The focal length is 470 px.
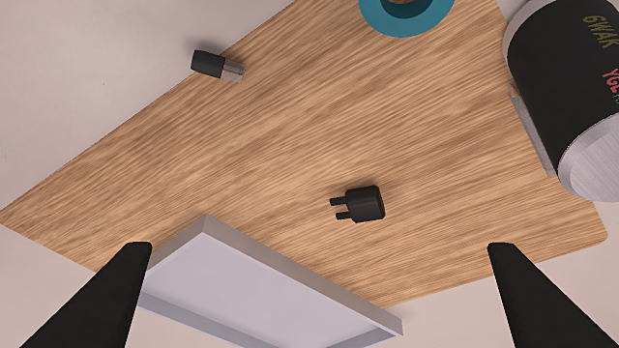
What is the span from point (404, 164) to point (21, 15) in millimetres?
305

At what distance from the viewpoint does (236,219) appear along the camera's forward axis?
46.8 centimetres

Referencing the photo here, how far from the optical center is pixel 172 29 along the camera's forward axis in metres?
0.315

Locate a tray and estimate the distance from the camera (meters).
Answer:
(255, 295), 0.574 meters

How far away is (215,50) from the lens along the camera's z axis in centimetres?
32.6

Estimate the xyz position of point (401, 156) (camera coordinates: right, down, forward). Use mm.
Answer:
(78, -15, 394)

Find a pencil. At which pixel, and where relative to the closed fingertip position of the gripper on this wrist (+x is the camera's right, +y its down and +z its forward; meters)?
(531, 130), offset (0.168, -0.054, 0.229)

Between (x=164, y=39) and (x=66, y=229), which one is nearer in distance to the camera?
(x=164, y=39)

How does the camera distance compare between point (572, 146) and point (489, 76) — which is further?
point (489, 76)

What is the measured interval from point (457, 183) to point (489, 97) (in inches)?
3.78

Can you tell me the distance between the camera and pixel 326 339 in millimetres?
662

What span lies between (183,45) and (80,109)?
0.111 meters

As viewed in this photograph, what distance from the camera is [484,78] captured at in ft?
1.099

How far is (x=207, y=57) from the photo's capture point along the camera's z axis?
0.319 meters

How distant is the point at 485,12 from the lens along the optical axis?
0.298 metres

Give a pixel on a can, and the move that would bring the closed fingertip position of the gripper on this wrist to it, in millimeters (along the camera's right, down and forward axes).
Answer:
(571, 88), offset (128, -62, 103)

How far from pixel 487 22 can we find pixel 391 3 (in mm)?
66

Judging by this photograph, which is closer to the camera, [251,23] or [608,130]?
[608,130]

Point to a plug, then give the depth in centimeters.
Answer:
[217,66], 32.1 centimeters

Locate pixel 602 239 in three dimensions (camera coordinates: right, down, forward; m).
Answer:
(0.296, 0.066, 0.471)

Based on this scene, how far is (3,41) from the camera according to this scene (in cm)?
32.6
